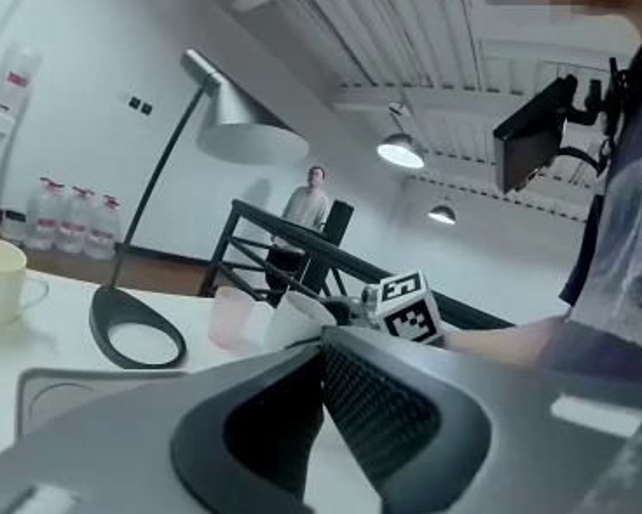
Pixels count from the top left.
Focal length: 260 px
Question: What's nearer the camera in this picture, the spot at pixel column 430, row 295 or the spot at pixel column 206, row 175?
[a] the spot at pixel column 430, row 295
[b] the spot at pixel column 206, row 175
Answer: [a] the spot at pixel column 430, row 295

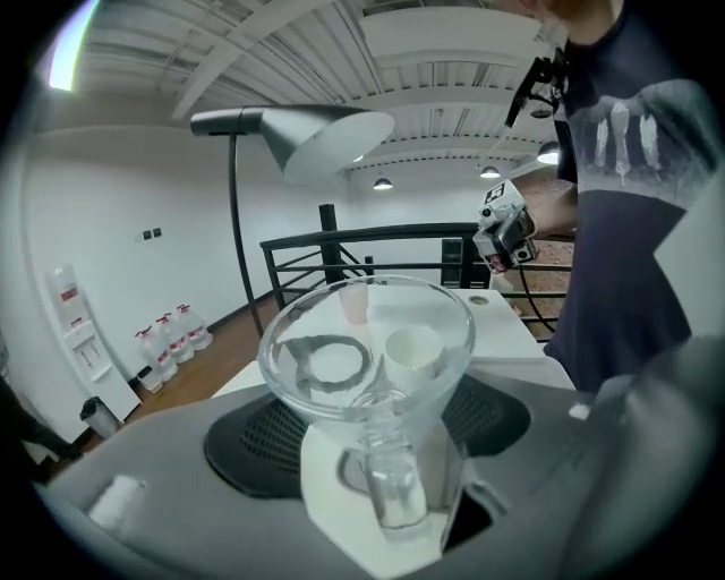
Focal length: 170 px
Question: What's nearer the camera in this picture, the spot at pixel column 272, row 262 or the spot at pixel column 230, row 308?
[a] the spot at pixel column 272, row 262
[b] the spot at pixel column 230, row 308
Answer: [a] the spot at pixel column 272, row 262

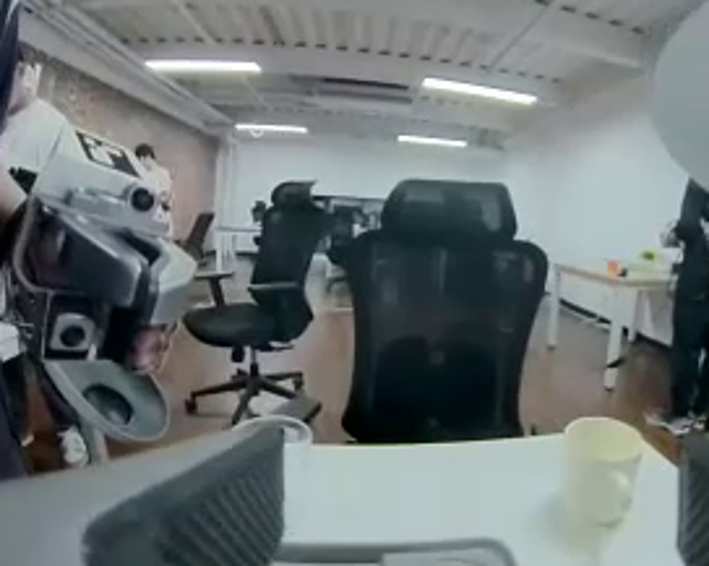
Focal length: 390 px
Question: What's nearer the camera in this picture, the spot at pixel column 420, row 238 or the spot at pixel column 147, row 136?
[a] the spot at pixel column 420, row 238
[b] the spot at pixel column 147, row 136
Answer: [a] the spot at pixel column 420, row 238

